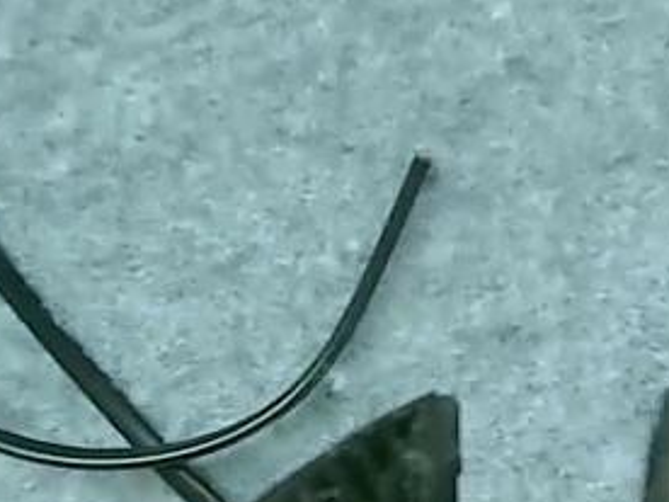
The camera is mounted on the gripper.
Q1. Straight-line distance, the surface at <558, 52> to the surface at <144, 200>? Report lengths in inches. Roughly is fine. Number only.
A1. 3

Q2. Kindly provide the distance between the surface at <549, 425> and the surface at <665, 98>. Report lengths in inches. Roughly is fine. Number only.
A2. 3

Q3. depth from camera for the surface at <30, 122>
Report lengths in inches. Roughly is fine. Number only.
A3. 9

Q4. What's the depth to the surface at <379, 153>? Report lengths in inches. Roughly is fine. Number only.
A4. 8

